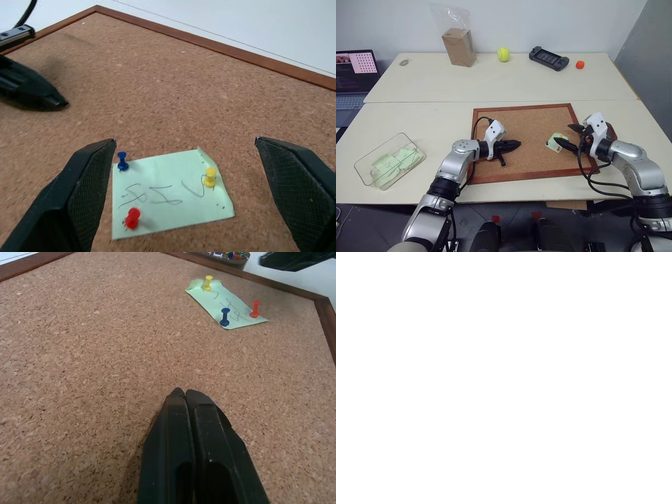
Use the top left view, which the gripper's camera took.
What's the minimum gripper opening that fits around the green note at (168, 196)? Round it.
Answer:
About 5cm
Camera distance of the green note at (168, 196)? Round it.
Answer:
About 13cm
